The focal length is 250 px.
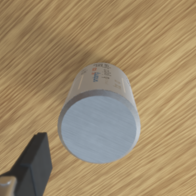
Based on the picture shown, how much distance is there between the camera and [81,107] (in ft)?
0.70

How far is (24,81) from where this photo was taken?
323 millimetres

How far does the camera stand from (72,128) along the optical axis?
22.1 cm

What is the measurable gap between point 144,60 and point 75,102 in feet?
0.43

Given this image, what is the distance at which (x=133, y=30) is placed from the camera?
0.971 feet

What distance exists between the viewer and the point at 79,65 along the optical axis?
313 millimetres

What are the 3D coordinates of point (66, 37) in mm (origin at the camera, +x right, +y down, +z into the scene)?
(-37, -72, 302)

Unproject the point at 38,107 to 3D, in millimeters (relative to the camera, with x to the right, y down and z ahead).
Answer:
(-78, 12, 335)

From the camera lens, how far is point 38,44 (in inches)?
12.04

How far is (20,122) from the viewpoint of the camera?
0.34 m

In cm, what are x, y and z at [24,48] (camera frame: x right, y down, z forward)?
(-8.8, -5.9, 30.8)

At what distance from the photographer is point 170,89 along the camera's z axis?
320 millimetres

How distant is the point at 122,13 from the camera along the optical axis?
28.9 cm

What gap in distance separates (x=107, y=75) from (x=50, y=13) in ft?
0.34
